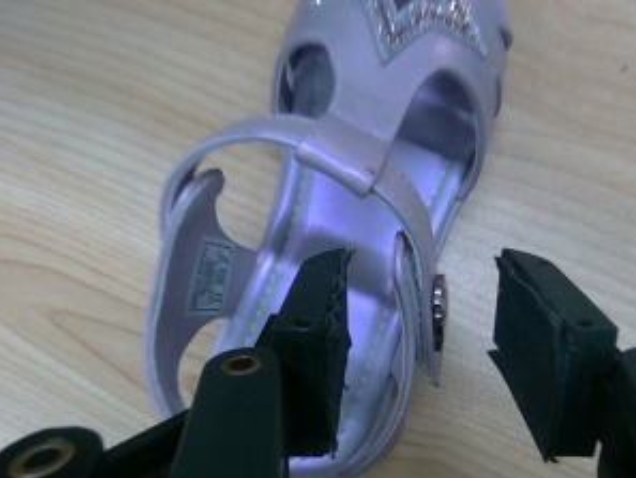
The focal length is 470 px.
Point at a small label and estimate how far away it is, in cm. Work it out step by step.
Pixel: (217, 251)
Endpoints: (203, 314), (217, 240)
Size in pixels = √((217 - 203)² + (314 - 240)²) = 75 px
Real size ≈ 2.0 cm
Depth = focal length × real size / size in pixels = 470 × 2.0 / 75 = 12.5 cm
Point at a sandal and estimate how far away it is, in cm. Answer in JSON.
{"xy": [386, 93], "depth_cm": 11.2}
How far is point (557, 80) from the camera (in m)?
0.167
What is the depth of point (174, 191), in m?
0.101
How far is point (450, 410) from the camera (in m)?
0.145
